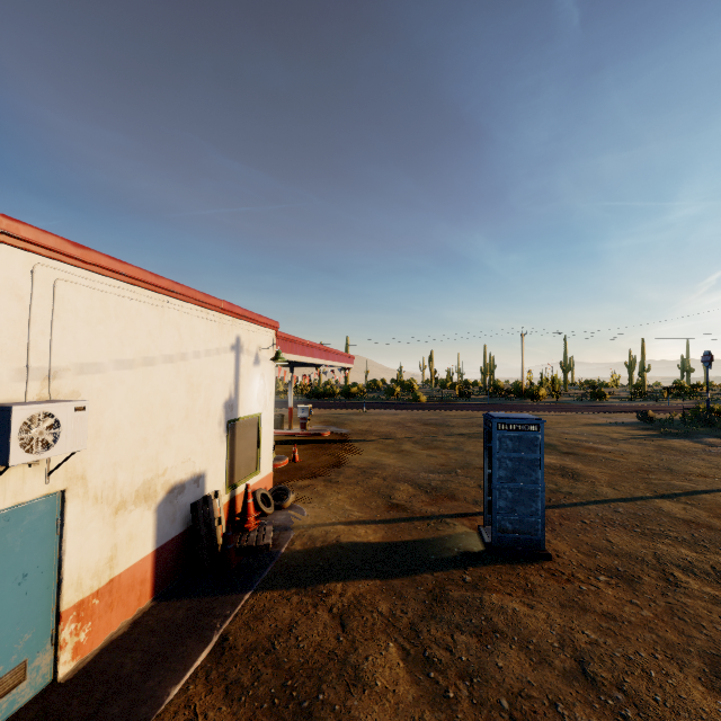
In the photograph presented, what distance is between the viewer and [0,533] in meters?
3.60

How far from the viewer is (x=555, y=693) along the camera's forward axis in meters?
4.10

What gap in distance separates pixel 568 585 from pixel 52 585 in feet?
24.6

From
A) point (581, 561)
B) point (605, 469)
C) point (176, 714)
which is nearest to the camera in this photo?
point (176, 714)

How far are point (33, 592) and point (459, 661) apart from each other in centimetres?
499

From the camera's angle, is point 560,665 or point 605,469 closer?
point 560,665

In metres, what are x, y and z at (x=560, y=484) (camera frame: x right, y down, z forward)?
(6.43, 4.00, 11.59)

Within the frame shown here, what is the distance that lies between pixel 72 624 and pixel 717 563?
10.6m

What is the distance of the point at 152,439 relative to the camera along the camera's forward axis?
18.3ft

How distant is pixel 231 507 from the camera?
26.3ft

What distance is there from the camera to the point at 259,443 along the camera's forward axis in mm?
9422

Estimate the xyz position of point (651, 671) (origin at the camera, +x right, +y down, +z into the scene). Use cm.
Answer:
(354, 378, 438)

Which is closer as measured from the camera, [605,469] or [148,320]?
[148,320]

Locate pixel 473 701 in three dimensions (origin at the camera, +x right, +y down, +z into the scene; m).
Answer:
(1.25, 3.77, 3.99)

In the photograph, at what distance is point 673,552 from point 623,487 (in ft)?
14.8

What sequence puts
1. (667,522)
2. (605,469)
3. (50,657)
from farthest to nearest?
(605,469)
(667,522)
(50,657)

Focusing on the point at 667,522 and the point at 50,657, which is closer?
the point at 50,657

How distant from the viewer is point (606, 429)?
21.2 meters

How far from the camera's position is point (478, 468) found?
13.7 metres

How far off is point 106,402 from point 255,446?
16.1ft

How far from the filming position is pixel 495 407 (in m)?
33.5

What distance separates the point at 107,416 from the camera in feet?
15.6

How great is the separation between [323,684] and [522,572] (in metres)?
4.09
